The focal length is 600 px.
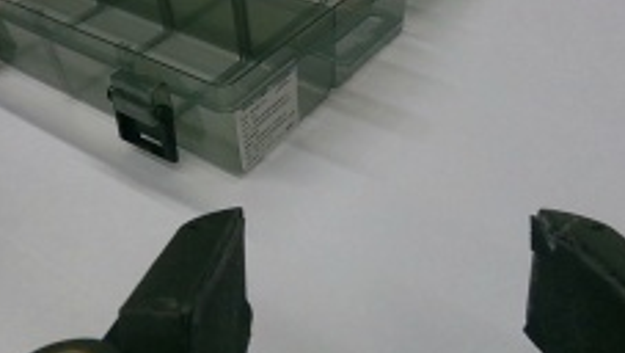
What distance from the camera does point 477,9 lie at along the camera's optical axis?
31.0 centimetres

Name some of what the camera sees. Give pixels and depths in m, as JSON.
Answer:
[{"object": "box", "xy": [213, 53], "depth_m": 0.286}]

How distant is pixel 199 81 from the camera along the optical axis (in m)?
0.203

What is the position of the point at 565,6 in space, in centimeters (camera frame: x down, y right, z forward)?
(-8.8, 13.2, 31.0)

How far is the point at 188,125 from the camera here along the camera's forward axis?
0.222m

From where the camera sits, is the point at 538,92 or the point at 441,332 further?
the point at 538,92

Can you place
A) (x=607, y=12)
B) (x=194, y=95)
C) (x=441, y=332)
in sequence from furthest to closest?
(x=607, y=12)
(x=194, y=95)
(x=441, y=332)

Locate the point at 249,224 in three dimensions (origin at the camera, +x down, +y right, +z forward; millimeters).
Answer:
(17, -22, 212)

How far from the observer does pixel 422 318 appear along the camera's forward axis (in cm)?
18.1

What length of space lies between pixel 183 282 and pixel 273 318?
0.111 meters

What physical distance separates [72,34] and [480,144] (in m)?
0.161

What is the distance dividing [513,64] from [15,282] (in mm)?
222

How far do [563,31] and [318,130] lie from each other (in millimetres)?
140

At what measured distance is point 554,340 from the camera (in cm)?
8.9

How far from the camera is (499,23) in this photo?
0.301 m

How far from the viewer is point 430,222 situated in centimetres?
20.9

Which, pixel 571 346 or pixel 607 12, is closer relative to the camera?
pixel 571 346

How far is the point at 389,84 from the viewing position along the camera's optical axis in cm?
26.8
